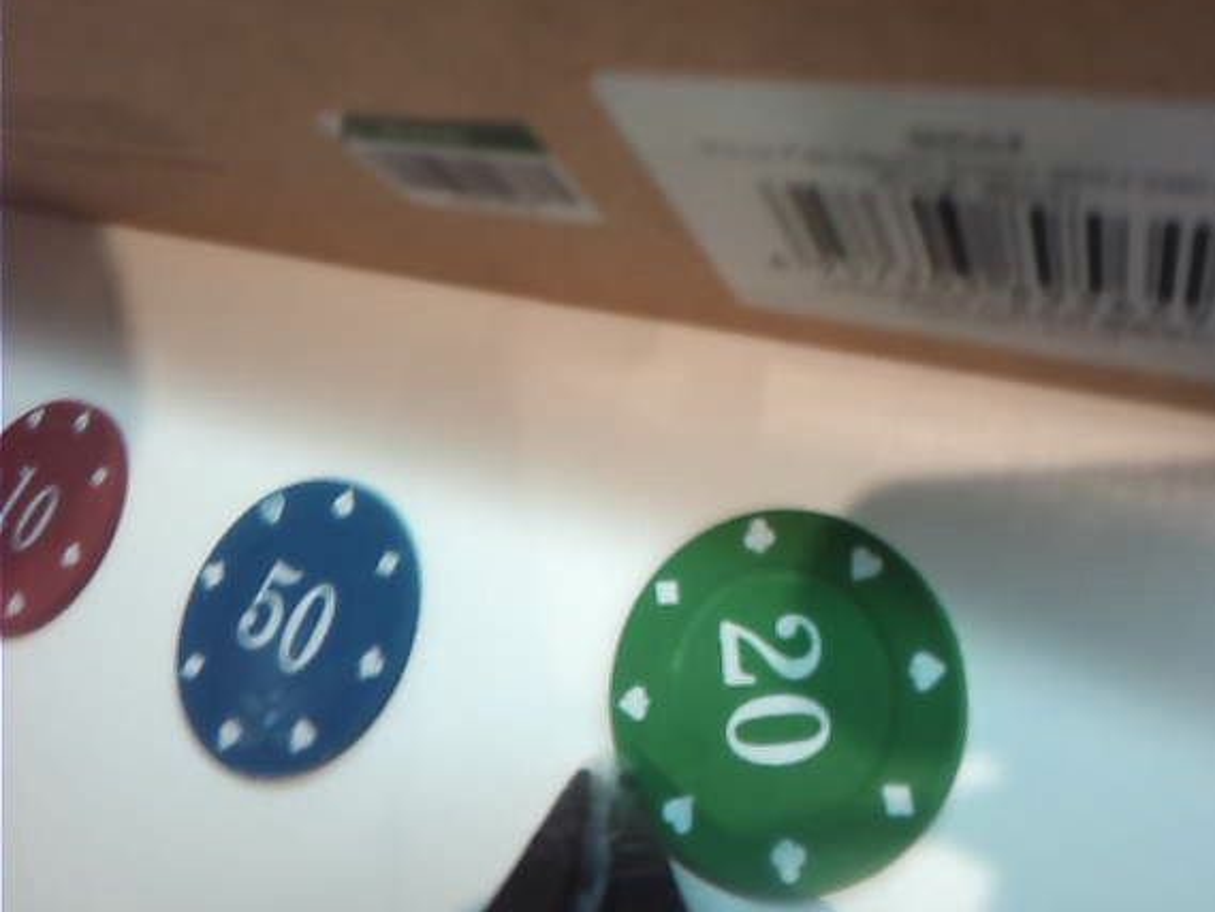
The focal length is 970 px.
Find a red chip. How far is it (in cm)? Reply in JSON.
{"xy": [65, 464], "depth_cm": 15.7}
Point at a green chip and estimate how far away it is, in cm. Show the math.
Location: (791, 693)
Edges: (696, 537), (883, 866)
Size in pixels = √((883 - 696)² + (866 - 537)²) = 378 px
Real size ≈ 3.8 cm
Distance = focal length × real size / size in pixels = 970 × 3.8 / 378 = 9.8 cm
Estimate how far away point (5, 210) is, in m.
0.191
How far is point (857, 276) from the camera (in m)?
0.092
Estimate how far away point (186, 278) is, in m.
0.163
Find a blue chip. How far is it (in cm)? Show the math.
Location: (302, 611)
Edges: (262, 773), (335, 481)
Size in pixels = √((335 - 262)² + (773 - 481)²) = 301 px
Real size ≈ 3.8 cm
Distance = focal length × real size / size in pixels = 970 × 3.8 / 301 = 12.2 cm
